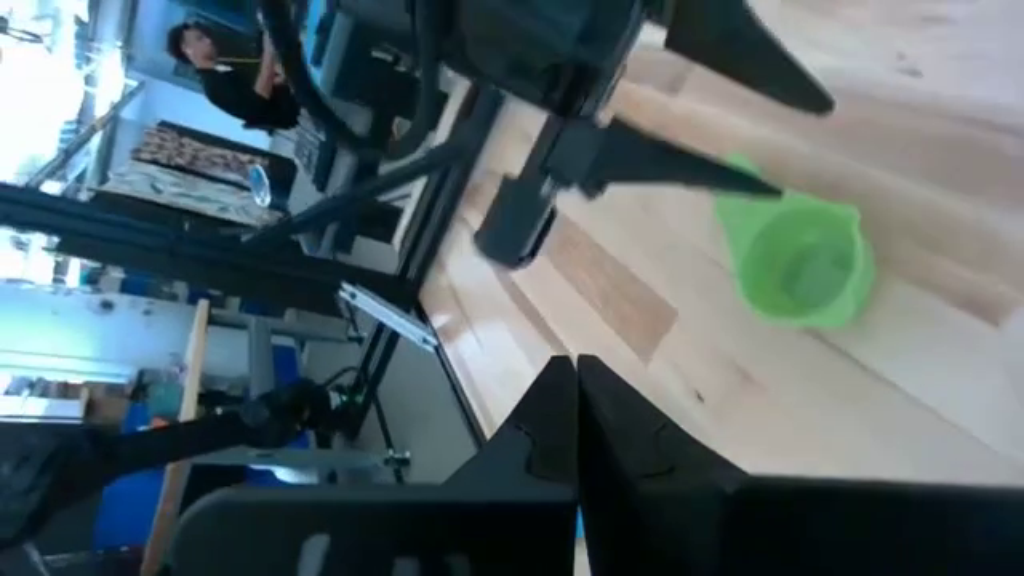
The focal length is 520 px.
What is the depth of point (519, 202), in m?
0.211
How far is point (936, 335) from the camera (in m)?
0.241
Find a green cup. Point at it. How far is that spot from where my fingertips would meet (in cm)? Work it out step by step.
Where the fingertips would meet: at (569, 380), depth ≈ 10.9 cm
Green cup: at (794, 237), depth ≈ 28.9 cm
Ahead = object depth - fingertip depth = 28.9 - 10.9 = 18.0 cm
Right of the fingertips ≈ 14.3 cm
Down from the fingertips ≈ -4.9 cm
Straight-line distance = √(ahead² + right² + down²) = √(18.0² + 14.3² + (-4.9)²) = 23.5 cm
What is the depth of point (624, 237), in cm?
42.8
